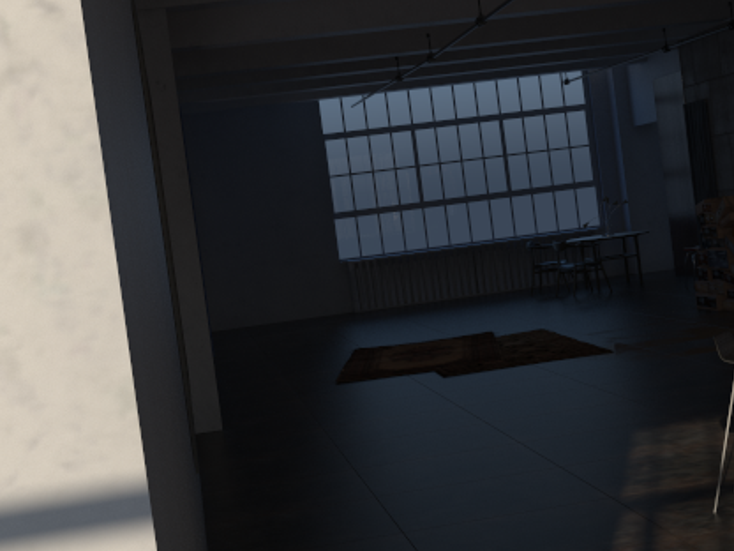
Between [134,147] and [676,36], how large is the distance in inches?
744

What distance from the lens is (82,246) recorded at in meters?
1.33

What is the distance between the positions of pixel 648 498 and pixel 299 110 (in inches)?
738

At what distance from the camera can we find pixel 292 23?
15.8m

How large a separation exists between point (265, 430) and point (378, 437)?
154cm

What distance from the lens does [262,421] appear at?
520 inches

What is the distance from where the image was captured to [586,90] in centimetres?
2672

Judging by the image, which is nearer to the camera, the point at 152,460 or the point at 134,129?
the point at 152,460

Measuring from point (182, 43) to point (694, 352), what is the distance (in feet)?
19.3

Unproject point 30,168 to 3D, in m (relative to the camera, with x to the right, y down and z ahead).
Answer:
(-0.28, -0.09, 1.33)

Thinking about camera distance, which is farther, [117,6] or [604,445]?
[604,445]

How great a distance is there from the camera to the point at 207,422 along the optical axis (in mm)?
13004

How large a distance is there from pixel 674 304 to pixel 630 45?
5.35 meters

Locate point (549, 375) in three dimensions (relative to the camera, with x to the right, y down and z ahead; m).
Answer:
(1.61, 0.88, 13.69)

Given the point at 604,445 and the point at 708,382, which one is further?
the point at 708,382

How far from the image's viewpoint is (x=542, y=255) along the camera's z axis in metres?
26.3

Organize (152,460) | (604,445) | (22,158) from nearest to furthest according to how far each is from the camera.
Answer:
(22,158) → (152,460) → (604,445)

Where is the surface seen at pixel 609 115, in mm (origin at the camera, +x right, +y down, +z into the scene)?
(4176, -2750, 26676)

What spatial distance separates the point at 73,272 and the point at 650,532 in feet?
20.0

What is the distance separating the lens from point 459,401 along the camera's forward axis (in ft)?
41.7

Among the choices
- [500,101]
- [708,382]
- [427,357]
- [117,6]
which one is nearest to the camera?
[117,6]

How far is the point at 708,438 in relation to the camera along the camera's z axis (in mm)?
9369

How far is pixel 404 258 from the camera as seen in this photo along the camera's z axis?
26.1 meters
